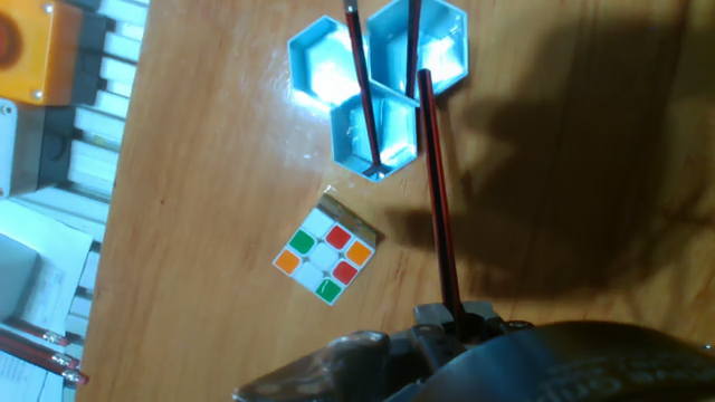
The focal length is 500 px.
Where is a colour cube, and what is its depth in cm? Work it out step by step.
Pixel: (329, 250)
Opposite edges: (299, 228), (358, 273)
Size in pixels = sqrt((358 - 299)^2 + (273 - 228)^2) = 74 px
Actual size: about 5.4 cm
Depth = focal length * actual size / size in pixels = 500 * 5.4 / 74 = 36.5 cm
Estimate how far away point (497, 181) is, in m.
0.41
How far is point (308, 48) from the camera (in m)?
0.39
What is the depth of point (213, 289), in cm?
43.7
